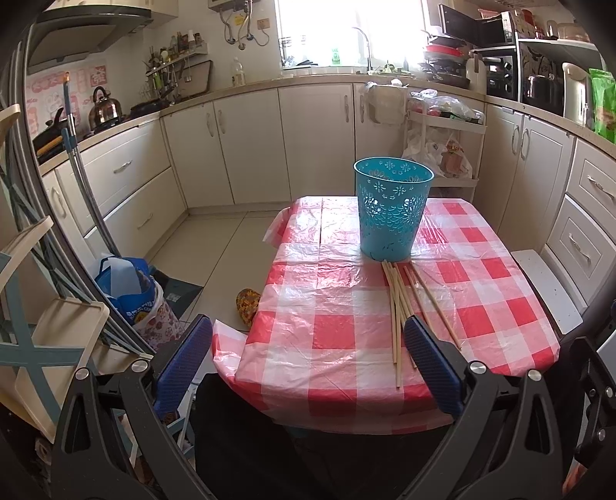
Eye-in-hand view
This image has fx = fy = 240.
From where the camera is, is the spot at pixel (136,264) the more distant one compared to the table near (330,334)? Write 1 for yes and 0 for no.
1

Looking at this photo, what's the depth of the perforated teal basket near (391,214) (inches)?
13.5 inches.

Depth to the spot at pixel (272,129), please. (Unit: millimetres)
1123 millimetres.

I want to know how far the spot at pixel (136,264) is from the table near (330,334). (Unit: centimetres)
60.4 centimetres.

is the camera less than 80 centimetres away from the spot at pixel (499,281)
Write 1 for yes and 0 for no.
1

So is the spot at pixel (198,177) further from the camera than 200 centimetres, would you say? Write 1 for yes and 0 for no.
0

